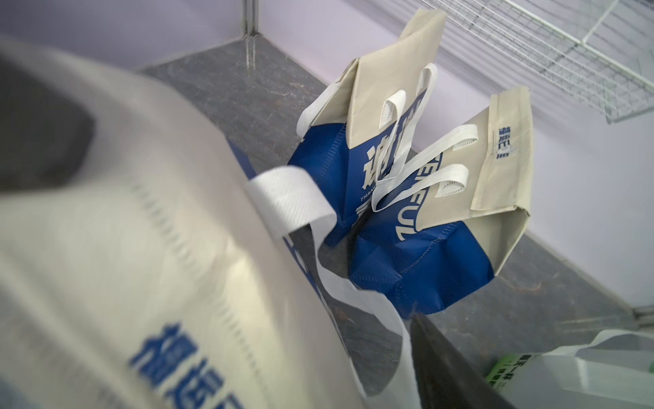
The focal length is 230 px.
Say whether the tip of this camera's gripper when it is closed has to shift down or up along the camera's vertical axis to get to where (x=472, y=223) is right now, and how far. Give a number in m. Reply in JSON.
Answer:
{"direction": "up", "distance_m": 0.029}

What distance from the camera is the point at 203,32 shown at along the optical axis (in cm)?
54.5

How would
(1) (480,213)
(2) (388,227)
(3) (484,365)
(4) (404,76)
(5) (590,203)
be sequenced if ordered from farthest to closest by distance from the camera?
(5) (590,203) → (3) (484,365) → (2) (388,227) → (4) (404,76) → (1) (480,213)

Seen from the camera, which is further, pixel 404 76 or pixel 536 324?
pixel 536 324

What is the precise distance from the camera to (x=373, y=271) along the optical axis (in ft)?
1.110

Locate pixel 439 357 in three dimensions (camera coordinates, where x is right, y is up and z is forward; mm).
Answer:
(34, -46, 71)

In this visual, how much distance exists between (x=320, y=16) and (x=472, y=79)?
367 mm

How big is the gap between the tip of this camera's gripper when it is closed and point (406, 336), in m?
0.330

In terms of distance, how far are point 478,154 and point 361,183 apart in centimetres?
12.4

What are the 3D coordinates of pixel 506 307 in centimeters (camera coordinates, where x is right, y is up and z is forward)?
(32.0, -18.4, 41.3)

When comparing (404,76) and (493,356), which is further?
(493,356)

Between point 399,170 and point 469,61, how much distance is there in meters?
0.294

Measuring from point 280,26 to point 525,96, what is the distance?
0.600 metres

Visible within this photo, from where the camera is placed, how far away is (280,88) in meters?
0.553

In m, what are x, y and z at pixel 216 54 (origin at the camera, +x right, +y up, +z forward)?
(-0.273, 0.327, 0.557)

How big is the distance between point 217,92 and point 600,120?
0.708 metres

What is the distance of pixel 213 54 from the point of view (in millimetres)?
554

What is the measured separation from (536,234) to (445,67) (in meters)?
0.414

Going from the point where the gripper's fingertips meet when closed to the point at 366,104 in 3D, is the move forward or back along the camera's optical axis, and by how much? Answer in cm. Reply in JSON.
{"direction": "forward", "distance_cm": 10.9}

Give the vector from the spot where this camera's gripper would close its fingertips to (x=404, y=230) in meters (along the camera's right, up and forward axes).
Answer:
(0.079, 0.020, 0.146)

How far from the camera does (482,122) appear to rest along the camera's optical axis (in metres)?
0.273

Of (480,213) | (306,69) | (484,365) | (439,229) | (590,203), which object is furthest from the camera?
(306,69)

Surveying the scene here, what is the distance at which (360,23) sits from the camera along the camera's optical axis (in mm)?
501

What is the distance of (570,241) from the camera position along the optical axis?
0.505m

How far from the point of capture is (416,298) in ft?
1.011

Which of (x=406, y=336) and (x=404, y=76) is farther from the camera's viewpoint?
(x=406, y=336)

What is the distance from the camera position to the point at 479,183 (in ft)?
0.642
